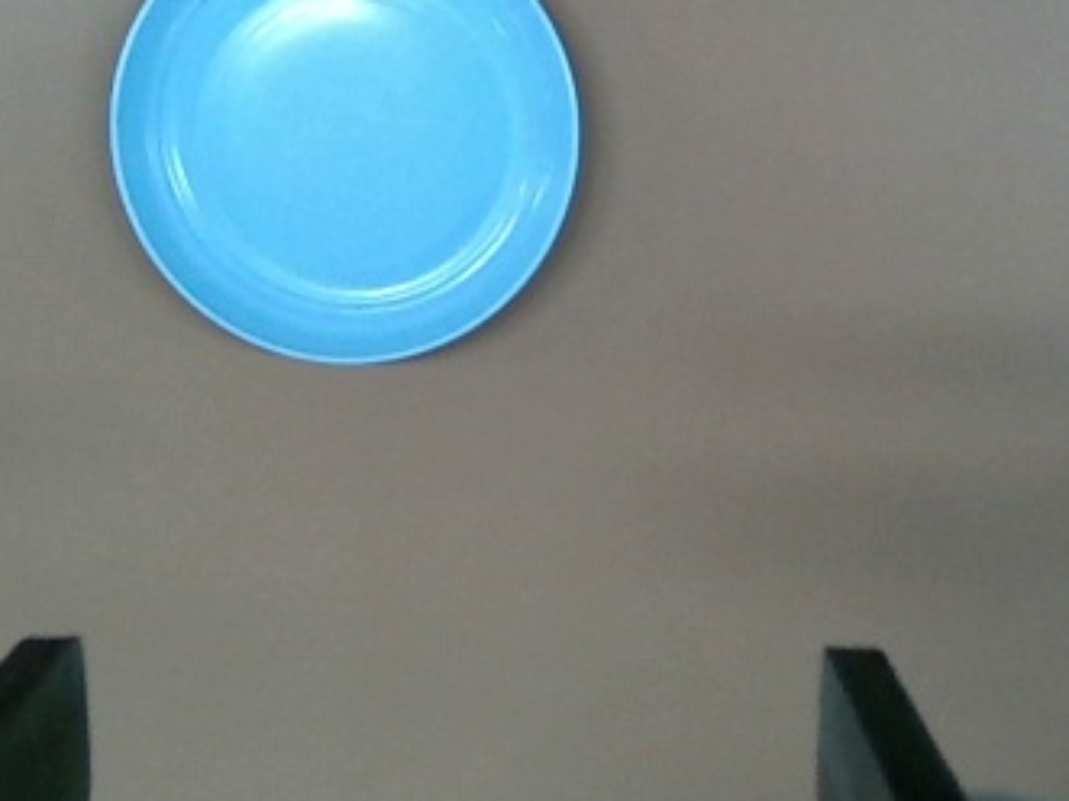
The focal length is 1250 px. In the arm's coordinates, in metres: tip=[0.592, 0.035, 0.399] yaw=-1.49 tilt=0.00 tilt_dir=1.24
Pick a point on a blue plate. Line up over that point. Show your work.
Blue plate: pixel (347, 127)
Spot straight below the gripper: (515, 258)
Error right in the image ~ -0.073 m
Error up in the image ~ 0.057 m
Image right, in the arm's axes = (cos(yaw), sin(yaw)) = (cos(-1.49), sin(-1.49)) = (0.081, -0.997)
Image up, in the arm's axes = (-sin(yaw), cos(yaw)) = (0.997, 0.081)
Move = error right * image right + error up * image up = -0.073 * (0.081, -0.997) + 0.057 * (0.997, 0.081) = (0.051, 0.077) m
Goal = tip + move = (0.592, 0.035) + (0.051, 0.077) = (0.643, 0.112) m
Length of the move = sqrt(0.051**2 + 0.077**2) = 0.092 m
Lined up before the move (within 0.02 m)? 0.092 >= 0.02, so no
